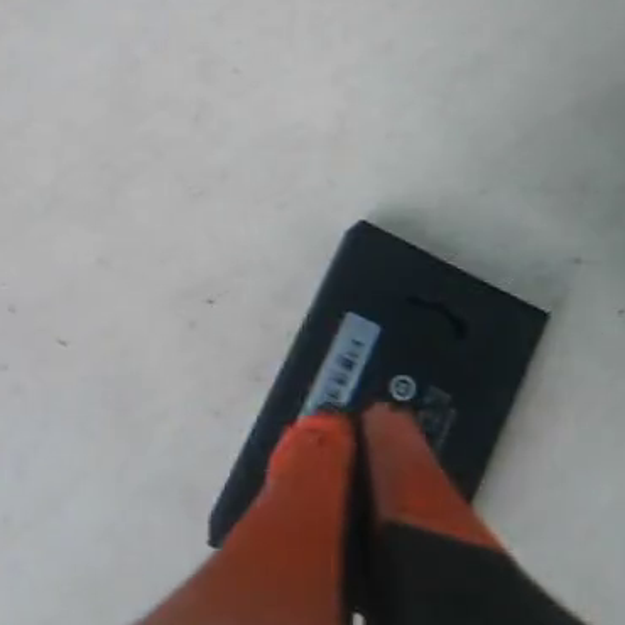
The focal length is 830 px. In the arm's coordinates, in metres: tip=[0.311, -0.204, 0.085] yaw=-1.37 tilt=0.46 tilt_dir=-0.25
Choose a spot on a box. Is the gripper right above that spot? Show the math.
Box: at (443, 348)
Going straight down, the gripper lands at: (299, 399)
Gap right in the image ≈ 0.033 m
Gap up in the image ≈ 0.011 m
Image right, in the arm's axes = (cos(yaw), sin(yaw)) = (cos(-1.37), sin(-1.37)) = (0.199, -0.980)
Image up, in the arm's axes = (-sin(yaw), cos(yaw)) = (0.980, 0.199)
Move = gap right × image right + gap up × image up = 0.033 × (0.199, -0.980) + 0.011 × (0.980, 0.199) = (0.017, -0.030) m
Goal = tip + move = (0.311, -0.204) + (0.017, -0.030) = (0.328, -0.234) m
Distance to move = √(0.017² + (-0.030)²) = 0.034 m
Lined up (within 0.02 m)? 0.034 ≥ 0.02, so no
